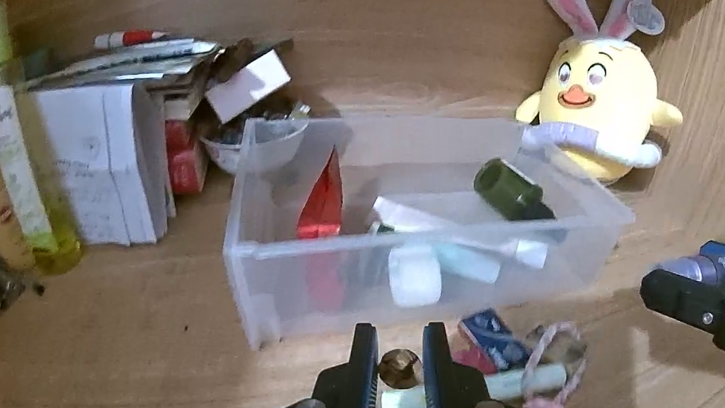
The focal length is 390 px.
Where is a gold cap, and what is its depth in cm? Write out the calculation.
Location: (398, 367)
Edges: (399, 348), (399, 389)
Apparent size = 389 − 348 = 41 px
Real size ≈ 1.3 cm
Depth = focal length × real size ÷ apparent size = 390 × 1.3 ÷ 41 = 12.4 cm
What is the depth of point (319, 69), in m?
0.383
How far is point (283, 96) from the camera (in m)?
0.361
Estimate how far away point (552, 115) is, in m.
0.410
